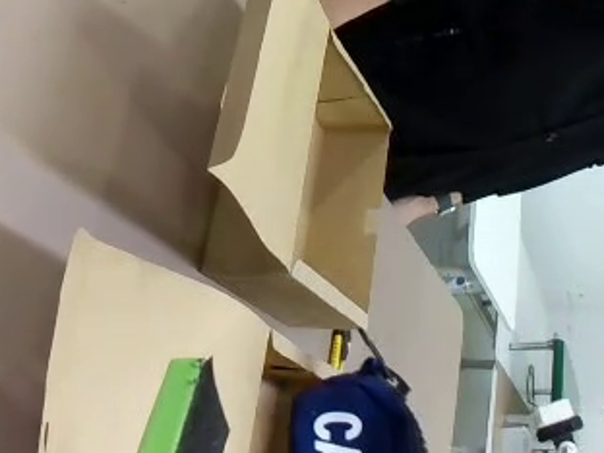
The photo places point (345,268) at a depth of 0.732 meters.
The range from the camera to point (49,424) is 0.331 meters.
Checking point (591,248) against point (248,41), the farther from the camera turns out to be point (591,248).
